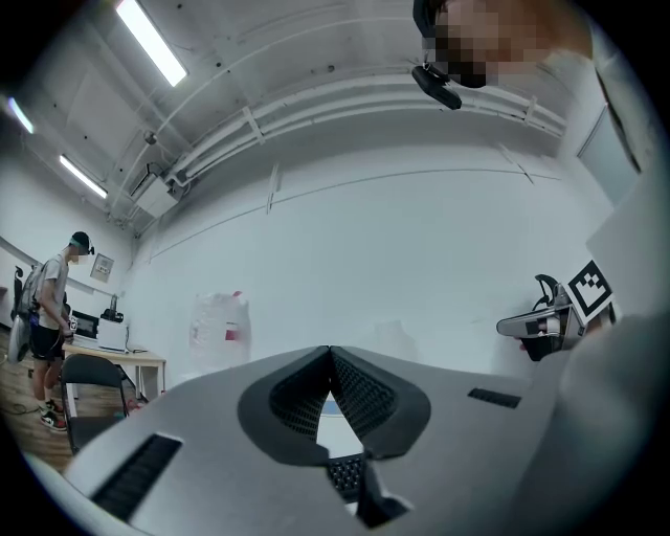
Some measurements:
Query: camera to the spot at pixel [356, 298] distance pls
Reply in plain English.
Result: About 82.1 centimeters from the camera.
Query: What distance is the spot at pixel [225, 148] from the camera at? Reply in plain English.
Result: 120.7 centimeters, roughly.
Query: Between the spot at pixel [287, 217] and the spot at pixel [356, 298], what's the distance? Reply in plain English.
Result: approx 82.3 centimeters
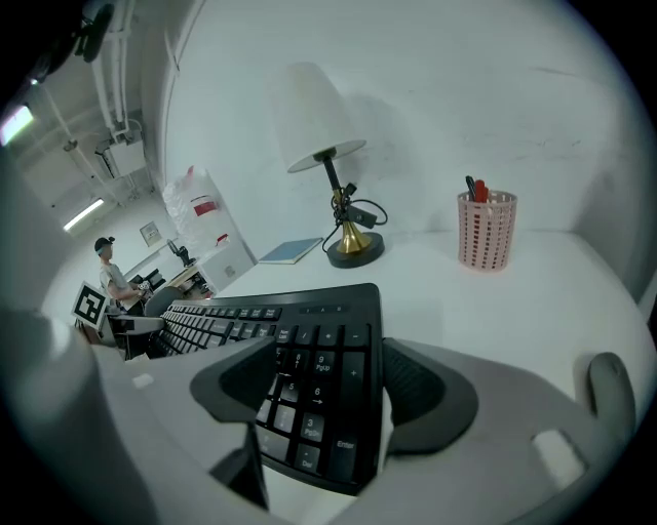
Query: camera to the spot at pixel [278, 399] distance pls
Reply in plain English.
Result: About 8.9 centimeters from the camera.
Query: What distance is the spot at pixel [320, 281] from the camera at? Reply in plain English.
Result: 31.3 centimeters, roughly.
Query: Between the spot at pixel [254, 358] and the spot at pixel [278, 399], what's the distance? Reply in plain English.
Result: approx 4.6 centimeters
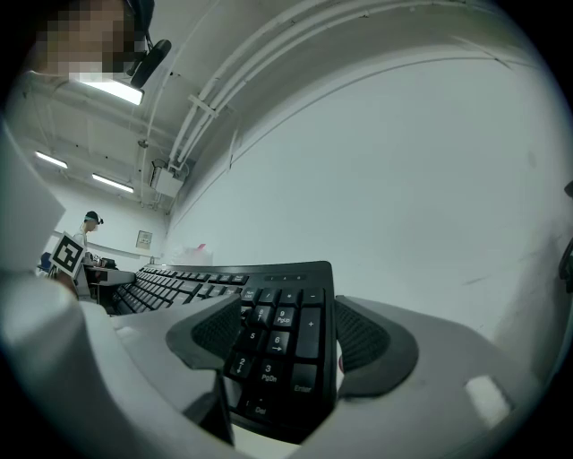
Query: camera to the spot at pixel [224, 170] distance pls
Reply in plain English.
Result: About 129.8 centimeters from the camera.
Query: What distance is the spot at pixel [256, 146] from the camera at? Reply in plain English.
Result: 99.3 centimeters, roughly.
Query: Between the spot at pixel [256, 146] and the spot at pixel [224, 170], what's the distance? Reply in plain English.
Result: approx 51.8 centimeters
